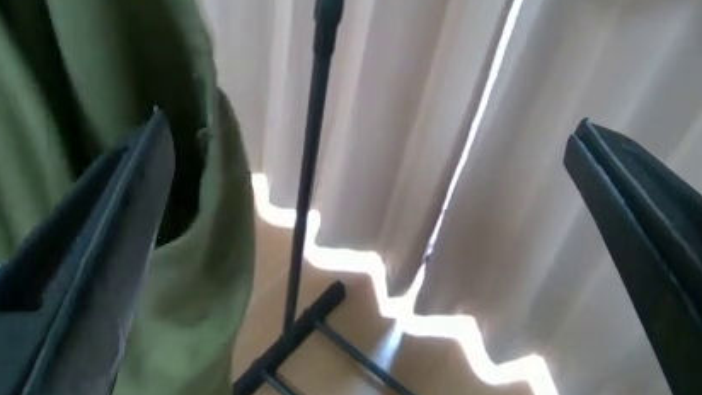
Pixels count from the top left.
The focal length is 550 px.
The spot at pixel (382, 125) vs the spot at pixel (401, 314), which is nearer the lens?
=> The spot at pixel (382, 125)
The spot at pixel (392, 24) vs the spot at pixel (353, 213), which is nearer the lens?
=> The spot at pixel (392, 24)
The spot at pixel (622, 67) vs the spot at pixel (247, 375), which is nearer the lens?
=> The spot at pixel (622, 67)
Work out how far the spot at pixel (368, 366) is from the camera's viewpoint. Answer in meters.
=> 1.119 m
